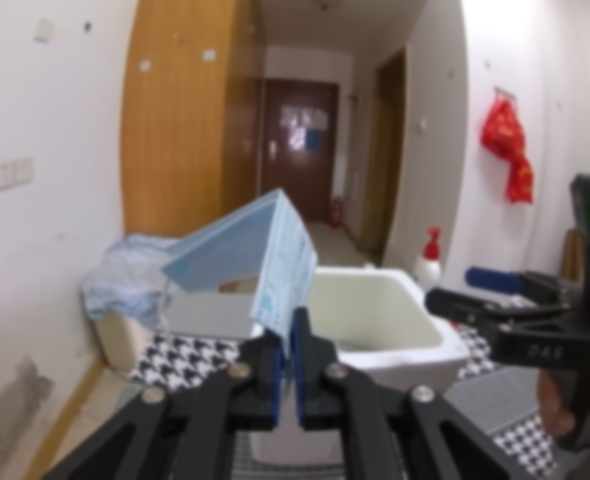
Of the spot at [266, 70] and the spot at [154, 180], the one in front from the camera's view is the spot at [154, 180].
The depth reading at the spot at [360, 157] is 3.13 metres.
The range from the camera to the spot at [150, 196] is 1.34 metres.
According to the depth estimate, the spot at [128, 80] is 1.11 metres from the camera.
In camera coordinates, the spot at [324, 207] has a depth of 4.01 metres.
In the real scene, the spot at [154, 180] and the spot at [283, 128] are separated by 2.69 metres, point to point.
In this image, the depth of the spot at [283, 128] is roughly 3.63 metres.
